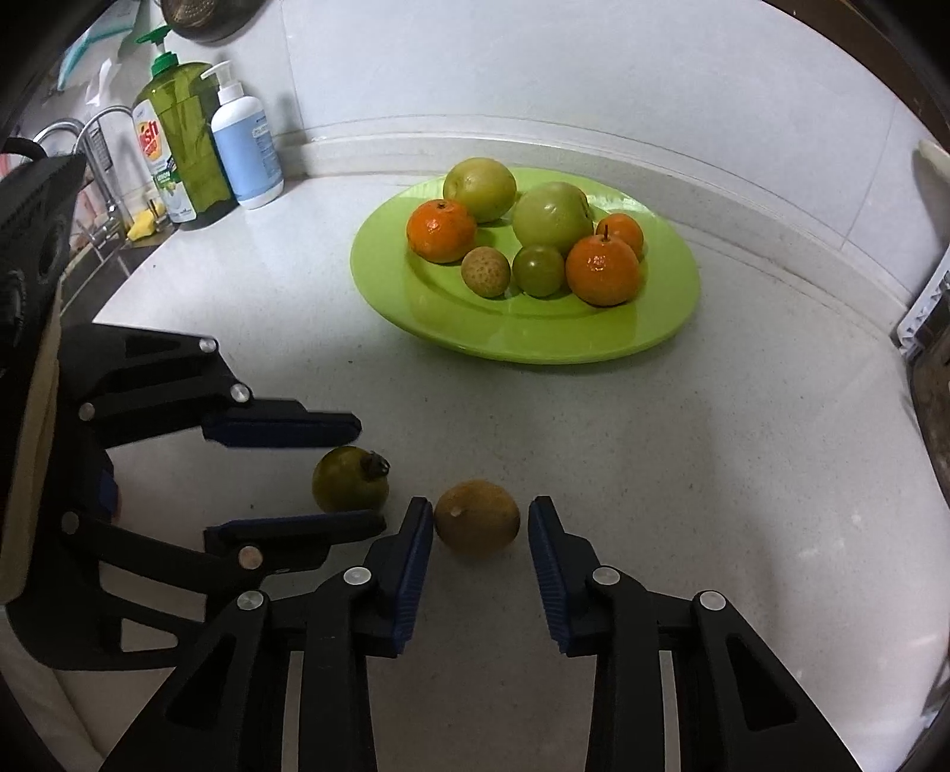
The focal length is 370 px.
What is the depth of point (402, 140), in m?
0.28
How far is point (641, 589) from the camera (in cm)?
7.1
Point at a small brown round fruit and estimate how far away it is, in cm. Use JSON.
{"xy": [476, 515], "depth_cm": 11.0}
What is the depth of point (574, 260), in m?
0.18
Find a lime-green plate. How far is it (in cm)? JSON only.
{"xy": [423, 299], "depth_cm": 18.5}
